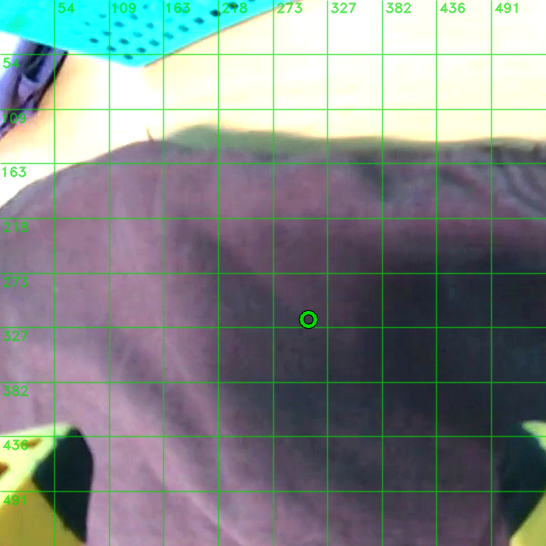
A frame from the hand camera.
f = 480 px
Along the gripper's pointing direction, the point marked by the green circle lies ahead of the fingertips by 2.3in.
